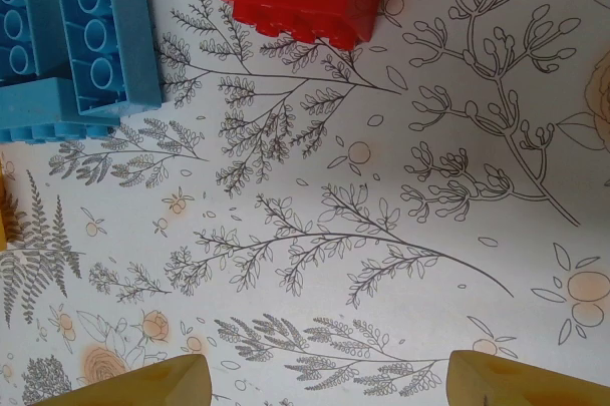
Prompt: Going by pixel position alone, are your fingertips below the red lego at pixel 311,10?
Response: Yes.

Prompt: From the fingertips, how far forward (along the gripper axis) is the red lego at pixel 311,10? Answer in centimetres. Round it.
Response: Around 7 cm forward.

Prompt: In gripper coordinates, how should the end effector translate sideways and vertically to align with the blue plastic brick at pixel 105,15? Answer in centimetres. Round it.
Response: It's 10 cm left and 8 cm up.

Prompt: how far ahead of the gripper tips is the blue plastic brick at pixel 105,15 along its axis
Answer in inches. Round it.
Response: I'd say 5 in.

